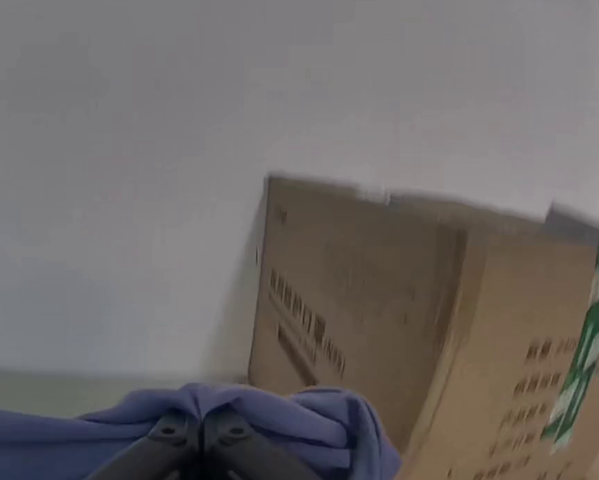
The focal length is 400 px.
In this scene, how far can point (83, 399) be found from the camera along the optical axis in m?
0.701

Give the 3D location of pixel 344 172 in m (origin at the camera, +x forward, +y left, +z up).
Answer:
(0.935, -0.109, 0.158)

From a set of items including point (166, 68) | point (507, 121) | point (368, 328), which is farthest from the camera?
point (507, 121)

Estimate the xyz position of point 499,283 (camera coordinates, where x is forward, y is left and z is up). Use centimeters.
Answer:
(32.8, -18.0, -3.6)

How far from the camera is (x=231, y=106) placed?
814mm

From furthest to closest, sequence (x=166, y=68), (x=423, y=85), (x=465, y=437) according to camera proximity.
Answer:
(x=423, y=85) > (x=166, y=68) > (x=465, y=437)

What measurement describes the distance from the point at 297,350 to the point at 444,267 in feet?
1.220

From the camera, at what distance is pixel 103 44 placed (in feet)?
2.266

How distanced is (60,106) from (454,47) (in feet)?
3.281

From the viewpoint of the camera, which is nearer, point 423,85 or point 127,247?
point 127,247

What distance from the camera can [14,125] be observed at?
65.3 cm

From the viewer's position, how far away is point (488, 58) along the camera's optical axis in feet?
3.331

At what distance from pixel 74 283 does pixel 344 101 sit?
0.749 meters

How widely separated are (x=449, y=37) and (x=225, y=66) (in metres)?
0.622

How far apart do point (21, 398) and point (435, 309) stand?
31.55 inches

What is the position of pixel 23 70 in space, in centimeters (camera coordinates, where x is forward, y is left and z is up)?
(63.7, 55.9, 37.2)

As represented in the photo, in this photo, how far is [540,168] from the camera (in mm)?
1170

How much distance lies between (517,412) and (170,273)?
2.339 feet

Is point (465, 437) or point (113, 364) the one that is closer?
point (465, 437)

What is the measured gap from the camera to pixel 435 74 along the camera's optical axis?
0.965 metres

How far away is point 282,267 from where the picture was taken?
0.748 m

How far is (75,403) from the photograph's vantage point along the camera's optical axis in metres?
0.685

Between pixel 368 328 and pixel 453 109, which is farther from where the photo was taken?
pixel 453 109
